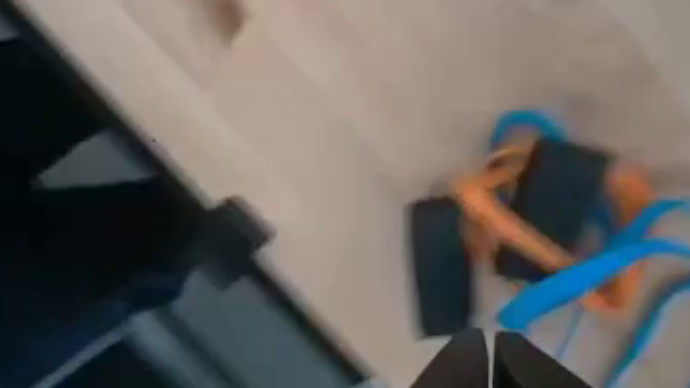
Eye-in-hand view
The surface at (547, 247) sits 6.9 in from the camera.
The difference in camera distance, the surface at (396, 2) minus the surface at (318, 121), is -1.5 in.
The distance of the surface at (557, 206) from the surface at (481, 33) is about 2.2 in.
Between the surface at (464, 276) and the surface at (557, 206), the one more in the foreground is the surface at (557, 206).
